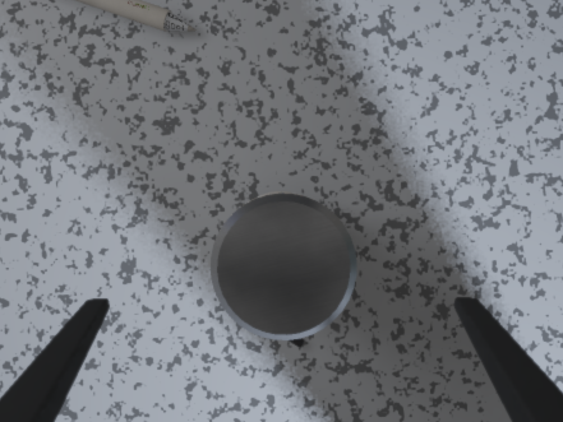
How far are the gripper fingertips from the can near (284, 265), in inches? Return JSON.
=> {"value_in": 3.1}
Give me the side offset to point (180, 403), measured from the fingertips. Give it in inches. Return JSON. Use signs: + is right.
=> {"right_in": -2.9}
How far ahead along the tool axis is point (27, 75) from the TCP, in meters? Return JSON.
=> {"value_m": 0.222}
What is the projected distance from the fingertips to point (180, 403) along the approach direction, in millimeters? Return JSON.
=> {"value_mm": 115}
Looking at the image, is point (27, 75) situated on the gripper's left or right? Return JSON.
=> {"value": "left"}
